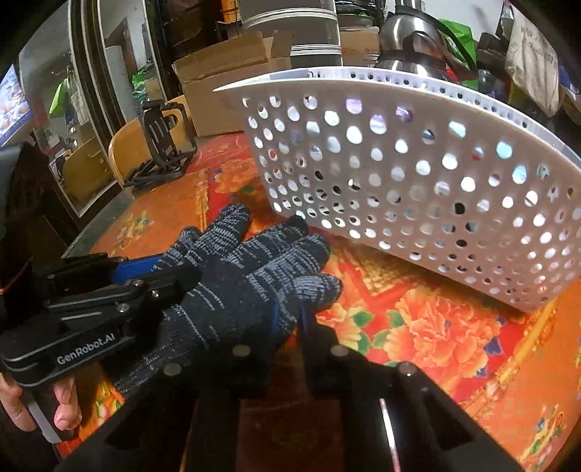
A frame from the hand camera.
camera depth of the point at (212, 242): 0.169 m
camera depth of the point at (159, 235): 0.220 m
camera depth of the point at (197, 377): 0.064 m
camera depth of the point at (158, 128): 0.257 m
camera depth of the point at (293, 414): 0.099 m
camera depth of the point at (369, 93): 0.069 m
